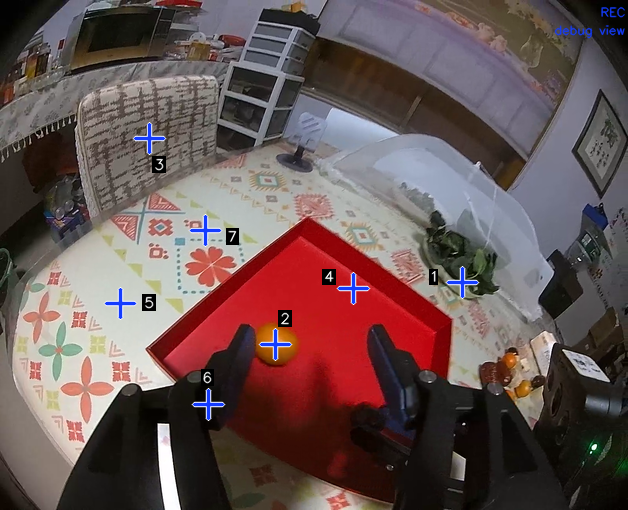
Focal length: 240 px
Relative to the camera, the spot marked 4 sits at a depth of 29 cm.
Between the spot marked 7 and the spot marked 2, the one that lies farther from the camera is the spot marked 7.
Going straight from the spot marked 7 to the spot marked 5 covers 13 cm.
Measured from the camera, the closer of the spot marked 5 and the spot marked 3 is the spot marked 5.
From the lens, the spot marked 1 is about 37 cm away.
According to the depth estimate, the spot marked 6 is 6 cm from the camera.
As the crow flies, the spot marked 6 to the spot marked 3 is 54 cm.
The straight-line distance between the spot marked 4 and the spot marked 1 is 24 cm.
